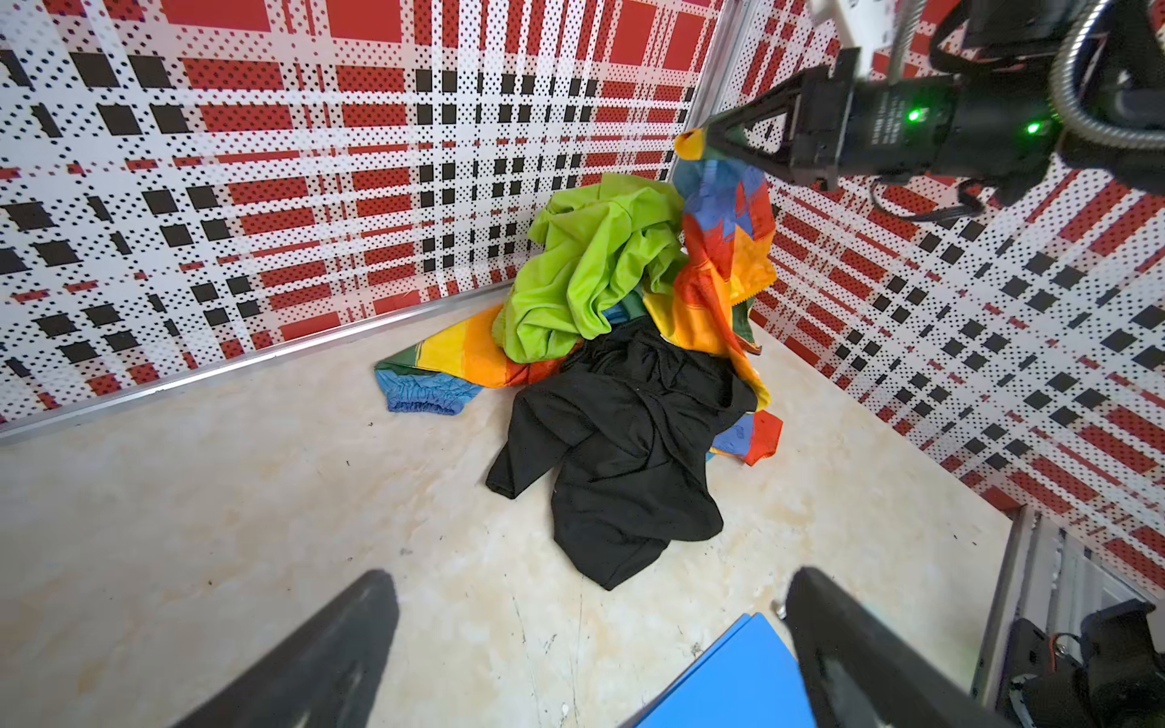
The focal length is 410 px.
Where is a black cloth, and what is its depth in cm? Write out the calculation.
Pixel: (625, 418)
Edges: (554, 532), (715, 357)
Span in the image = sqrt((715 - 554)^2 + (532 - 357)^2) = 238 px
True span: about 26.3 cm
Distance from the camera = focal length * true span / span in the image = 410 * 26.3 / 238 = 45.3 cm
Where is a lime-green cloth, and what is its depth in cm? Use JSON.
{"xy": [604, 229], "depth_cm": 45.6}
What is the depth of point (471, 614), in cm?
35.7
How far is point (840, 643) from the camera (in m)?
0.07
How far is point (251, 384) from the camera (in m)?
0.46
